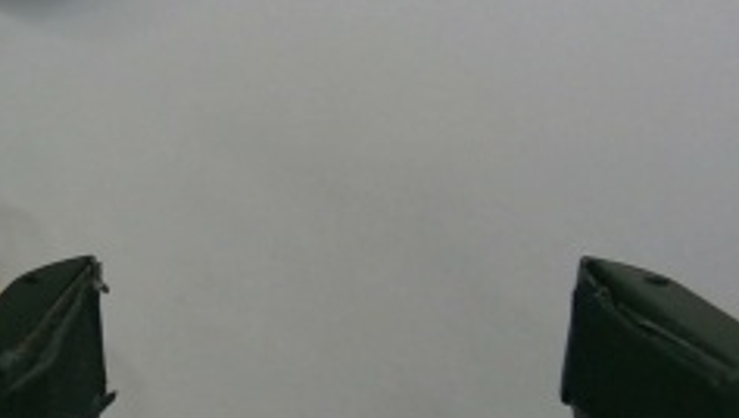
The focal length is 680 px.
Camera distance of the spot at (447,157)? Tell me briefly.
0.233 meters.

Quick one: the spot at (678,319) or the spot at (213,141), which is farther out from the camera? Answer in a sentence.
I think the spot at (213,141).

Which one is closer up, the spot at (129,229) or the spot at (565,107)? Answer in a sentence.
The nearer one is the spot at (129,229).

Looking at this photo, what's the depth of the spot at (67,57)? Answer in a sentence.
The spot at (67,57) sits about 0.241 meters away.

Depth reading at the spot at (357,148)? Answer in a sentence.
It's 0.231 meters away.

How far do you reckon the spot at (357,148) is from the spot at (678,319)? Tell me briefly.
Straight line: 0.155 meters.

